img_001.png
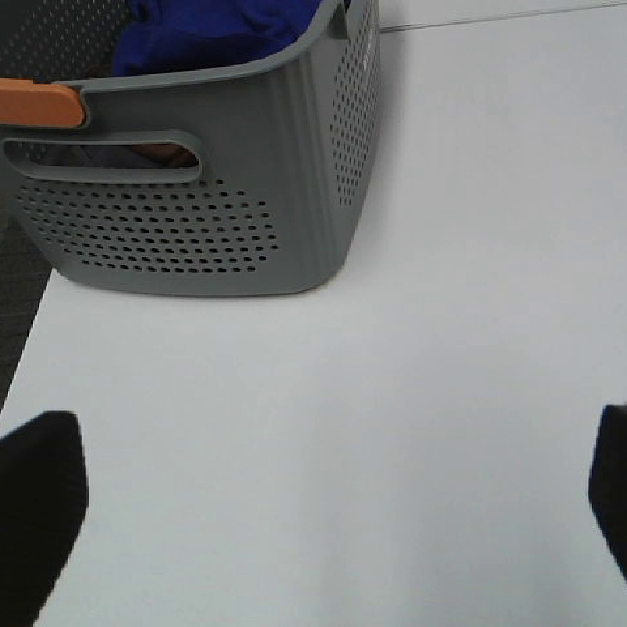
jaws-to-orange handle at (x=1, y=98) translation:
Left 170mm, then up 43mm, then forward 250mm
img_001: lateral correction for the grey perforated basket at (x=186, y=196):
Left
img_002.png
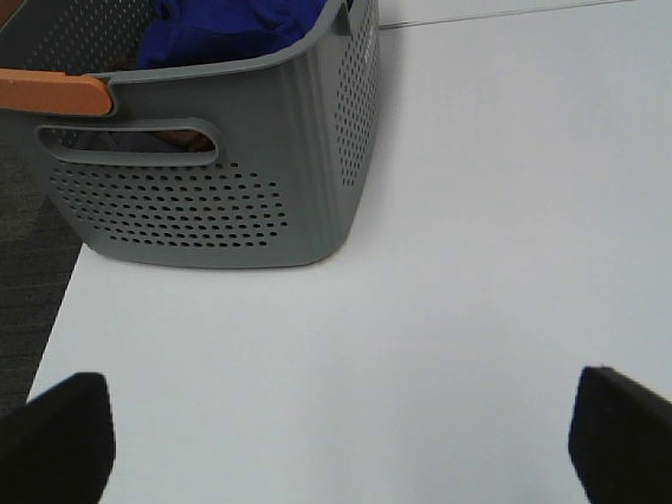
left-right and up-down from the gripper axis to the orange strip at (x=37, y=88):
Left 170mm, then up 43mm
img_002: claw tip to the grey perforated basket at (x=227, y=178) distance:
290mm
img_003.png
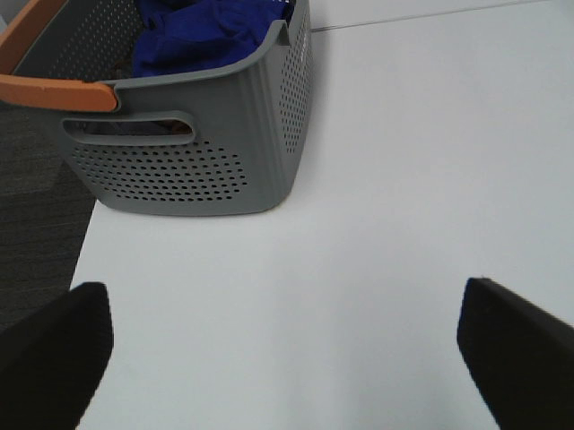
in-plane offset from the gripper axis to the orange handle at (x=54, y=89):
Left 177mm, then up 26mm
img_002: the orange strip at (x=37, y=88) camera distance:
337mm
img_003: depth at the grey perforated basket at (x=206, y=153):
401mm
